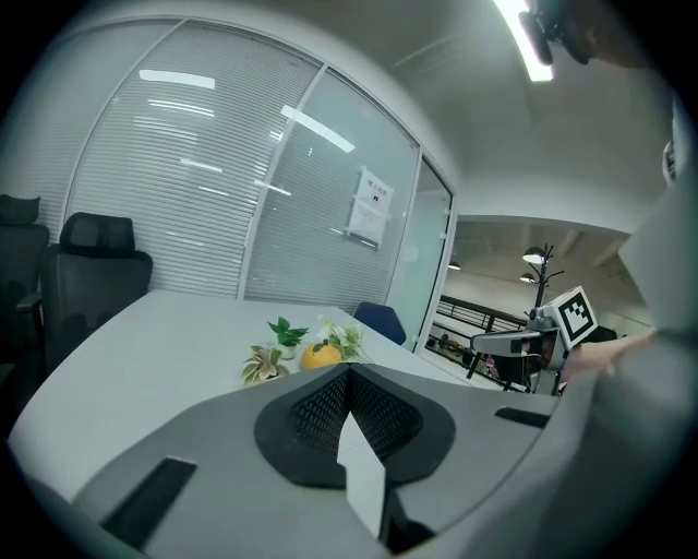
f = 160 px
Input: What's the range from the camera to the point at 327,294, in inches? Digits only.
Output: 42.4
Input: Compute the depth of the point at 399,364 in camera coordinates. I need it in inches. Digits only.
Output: 20.2
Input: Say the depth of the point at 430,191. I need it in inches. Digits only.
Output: 65.7
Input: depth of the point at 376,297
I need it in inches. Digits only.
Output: 53.5
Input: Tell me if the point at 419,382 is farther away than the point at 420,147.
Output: no
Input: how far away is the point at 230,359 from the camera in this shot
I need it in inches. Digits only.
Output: 12.9
